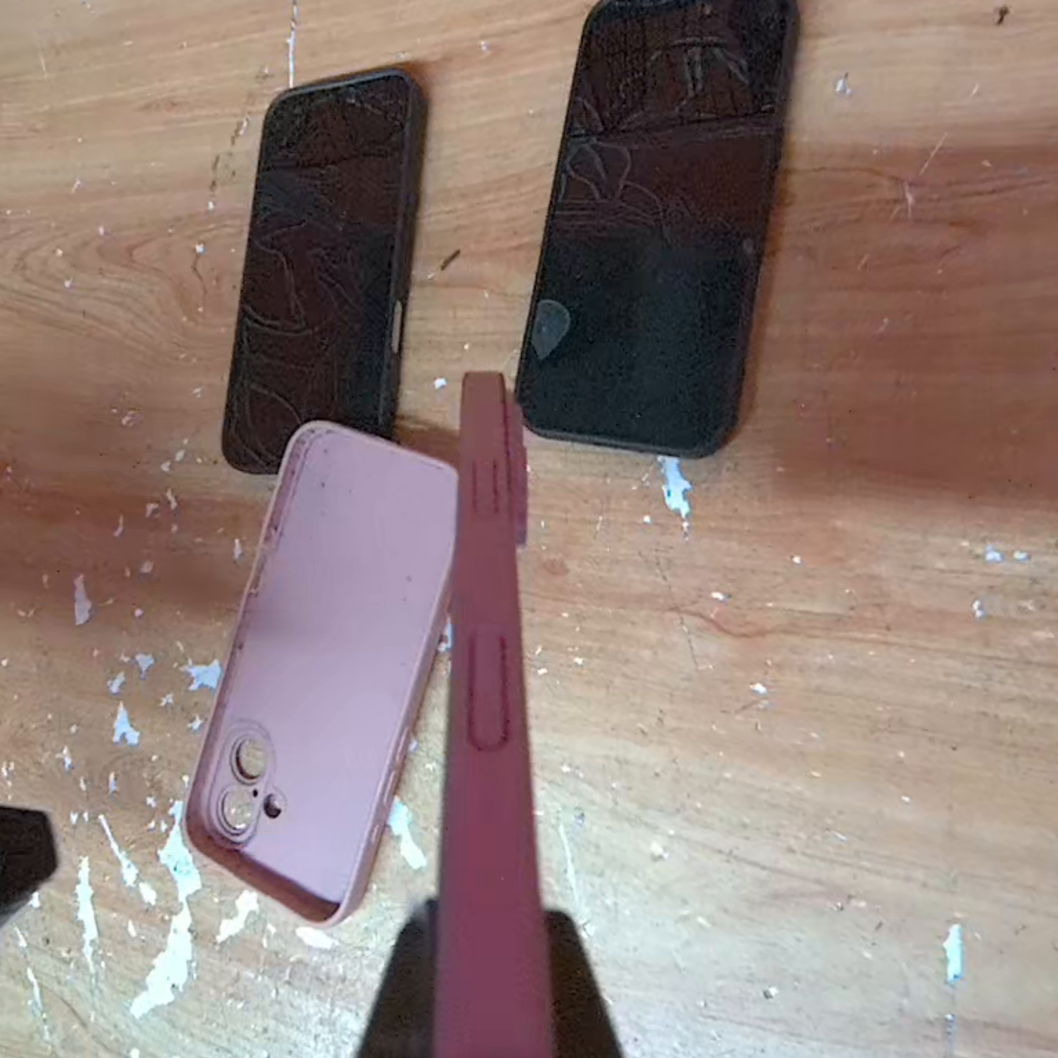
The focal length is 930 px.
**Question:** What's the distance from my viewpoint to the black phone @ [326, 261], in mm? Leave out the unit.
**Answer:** 358

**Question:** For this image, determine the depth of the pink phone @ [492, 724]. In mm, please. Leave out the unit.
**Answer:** 86

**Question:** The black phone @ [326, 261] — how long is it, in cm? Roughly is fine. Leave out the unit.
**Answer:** 13

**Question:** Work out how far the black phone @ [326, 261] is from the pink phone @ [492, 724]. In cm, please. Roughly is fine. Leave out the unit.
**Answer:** 29

